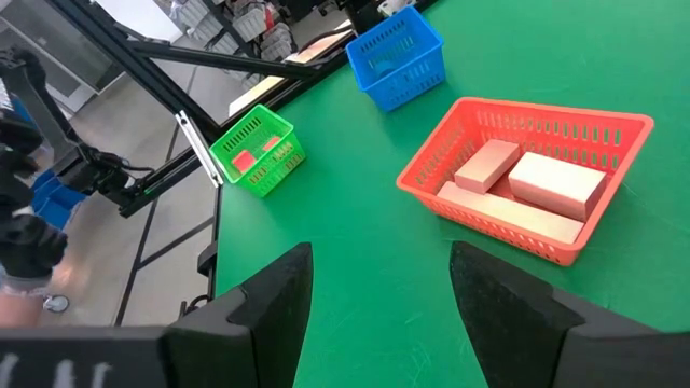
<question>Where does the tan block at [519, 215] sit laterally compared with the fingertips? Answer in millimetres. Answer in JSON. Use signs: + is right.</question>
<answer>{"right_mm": 127}</answer>
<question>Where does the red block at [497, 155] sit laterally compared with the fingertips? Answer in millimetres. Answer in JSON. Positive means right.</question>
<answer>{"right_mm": 124}</answer>
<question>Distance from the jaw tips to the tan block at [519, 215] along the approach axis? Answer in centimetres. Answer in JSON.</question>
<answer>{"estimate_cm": 15.8}</answer>
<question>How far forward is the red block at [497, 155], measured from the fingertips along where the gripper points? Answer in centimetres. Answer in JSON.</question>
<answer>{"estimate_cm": 20.9}</answer>
